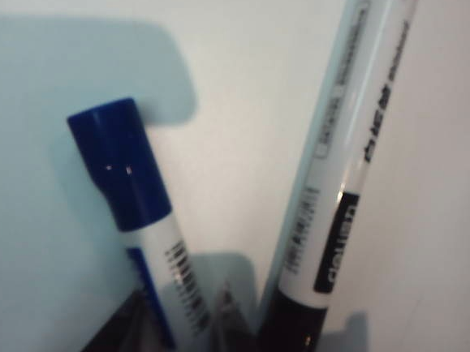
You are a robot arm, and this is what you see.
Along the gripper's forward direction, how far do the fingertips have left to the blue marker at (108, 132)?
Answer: 0.6 inches
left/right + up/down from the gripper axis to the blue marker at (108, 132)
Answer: Left 0.7 inches, then up 1.6 inches
